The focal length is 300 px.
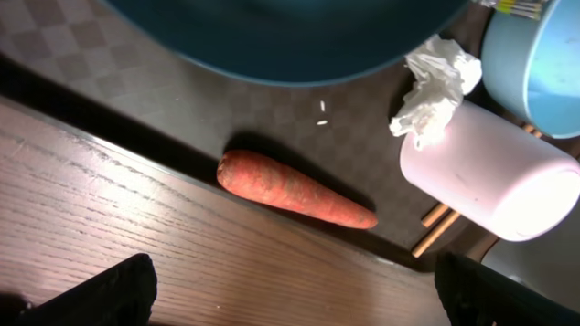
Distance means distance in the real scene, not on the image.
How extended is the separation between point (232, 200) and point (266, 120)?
61 millimetres

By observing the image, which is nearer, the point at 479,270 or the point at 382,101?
the point at 479,270

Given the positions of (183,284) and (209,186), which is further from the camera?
(183,284)

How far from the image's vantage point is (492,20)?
187 mm

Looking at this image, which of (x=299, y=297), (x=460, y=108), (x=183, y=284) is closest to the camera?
(x=460, y=108)

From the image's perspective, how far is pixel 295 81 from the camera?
0.129 meters

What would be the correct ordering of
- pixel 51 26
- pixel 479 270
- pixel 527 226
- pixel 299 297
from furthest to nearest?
pixel 299 297, pixel 527 226, pixel 51 26, pixel 479 270

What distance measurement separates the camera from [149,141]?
0.173 metres

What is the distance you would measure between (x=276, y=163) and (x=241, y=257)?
0.092 meters

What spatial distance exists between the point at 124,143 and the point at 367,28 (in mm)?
146

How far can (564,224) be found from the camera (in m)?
0.282

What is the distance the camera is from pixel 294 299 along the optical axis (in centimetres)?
27.3

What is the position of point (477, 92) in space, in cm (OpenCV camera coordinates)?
(13.9, -5.2, 21.8)

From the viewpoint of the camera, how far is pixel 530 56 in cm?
15.8

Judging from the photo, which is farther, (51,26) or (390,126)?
(390,126)

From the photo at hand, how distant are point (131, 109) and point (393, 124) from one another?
0.160 metres

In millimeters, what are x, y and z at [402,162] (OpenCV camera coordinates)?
(86, -1, 228)

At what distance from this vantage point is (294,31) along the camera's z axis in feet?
0.494

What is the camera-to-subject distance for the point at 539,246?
0.960 ft

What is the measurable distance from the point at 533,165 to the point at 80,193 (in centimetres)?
25.6

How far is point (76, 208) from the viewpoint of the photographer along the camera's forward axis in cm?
18.0

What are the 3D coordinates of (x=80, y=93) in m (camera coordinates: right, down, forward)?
(-0.108, -0.036, 0.153)

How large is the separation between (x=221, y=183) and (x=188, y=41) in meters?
0.081
